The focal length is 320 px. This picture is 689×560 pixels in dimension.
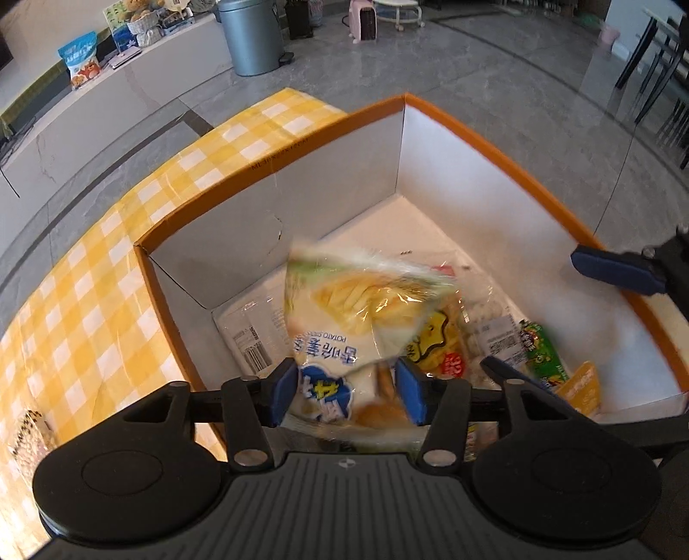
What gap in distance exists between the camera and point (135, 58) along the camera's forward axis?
85.2cm

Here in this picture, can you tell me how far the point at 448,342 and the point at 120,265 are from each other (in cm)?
32.8

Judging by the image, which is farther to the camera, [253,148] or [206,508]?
[253,148]

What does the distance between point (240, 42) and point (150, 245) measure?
1366 mm

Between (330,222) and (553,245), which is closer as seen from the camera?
(553,245)

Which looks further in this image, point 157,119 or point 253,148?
point 157,119

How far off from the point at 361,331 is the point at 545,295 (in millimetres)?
163

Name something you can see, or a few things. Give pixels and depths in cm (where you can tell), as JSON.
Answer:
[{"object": "small snack", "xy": [25, 436]}, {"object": "yellow checked cloth", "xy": [86, 309], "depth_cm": 26.6}, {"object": "green packet", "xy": [538, 348], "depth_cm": 21.2}, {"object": "bin", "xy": [251, 35], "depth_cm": 98.6}, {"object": "orange-rimmed white box", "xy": [275, 160], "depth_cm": 18.2}]

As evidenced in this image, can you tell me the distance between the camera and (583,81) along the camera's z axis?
1198mm

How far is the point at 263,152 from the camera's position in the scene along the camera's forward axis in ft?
1.10

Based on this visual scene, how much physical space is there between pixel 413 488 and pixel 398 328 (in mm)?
84

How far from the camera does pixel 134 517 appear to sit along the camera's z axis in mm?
38

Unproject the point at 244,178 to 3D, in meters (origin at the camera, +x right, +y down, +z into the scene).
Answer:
(-0.061, -0.067, 0.179)

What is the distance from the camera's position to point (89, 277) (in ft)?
0.93

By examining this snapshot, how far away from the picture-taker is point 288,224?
23.9 centimetres

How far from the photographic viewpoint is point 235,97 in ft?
3.58

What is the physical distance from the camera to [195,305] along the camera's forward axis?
224mm

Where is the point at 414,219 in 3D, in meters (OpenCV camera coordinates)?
(0.064, -0.066, 0.293)
